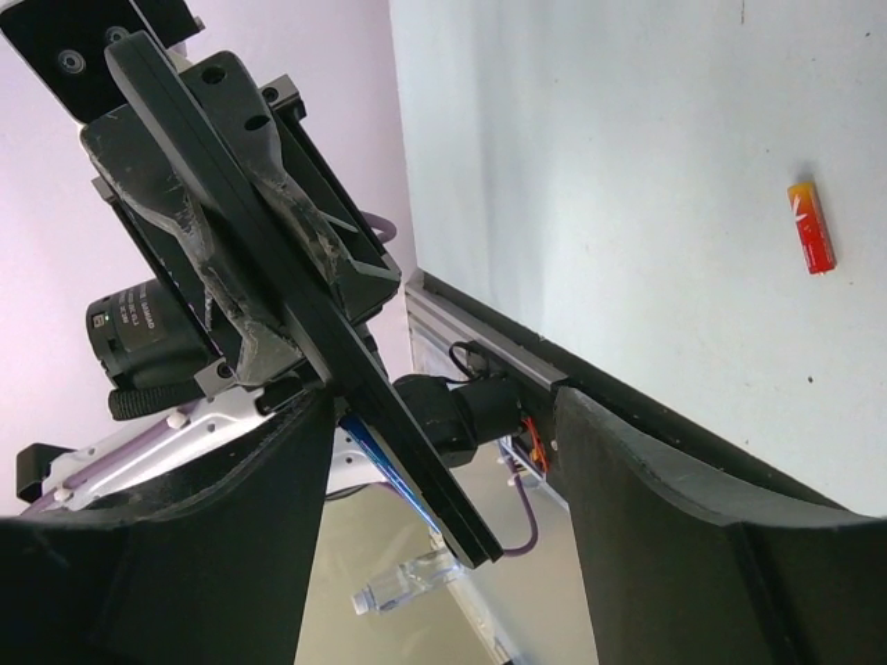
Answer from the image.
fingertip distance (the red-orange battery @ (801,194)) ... 8.3 in
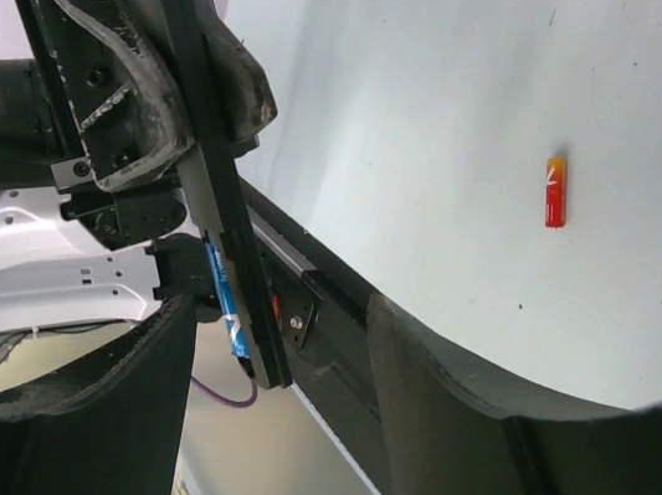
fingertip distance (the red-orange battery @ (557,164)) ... 9.1 in
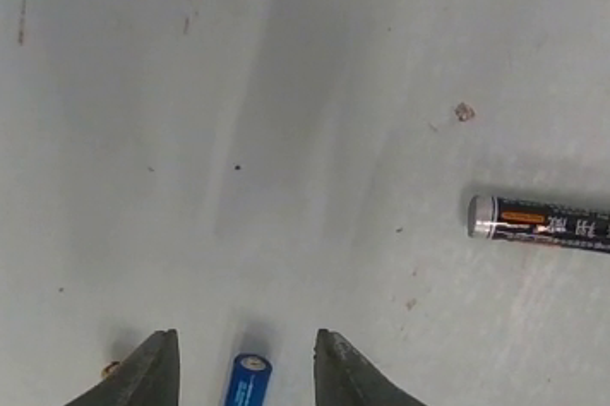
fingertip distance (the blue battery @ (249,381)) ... 0.9 in
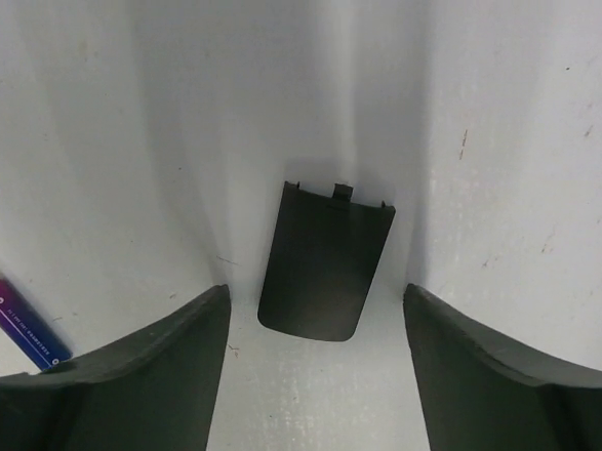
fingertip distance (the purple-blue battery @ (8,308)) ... 4.5 in
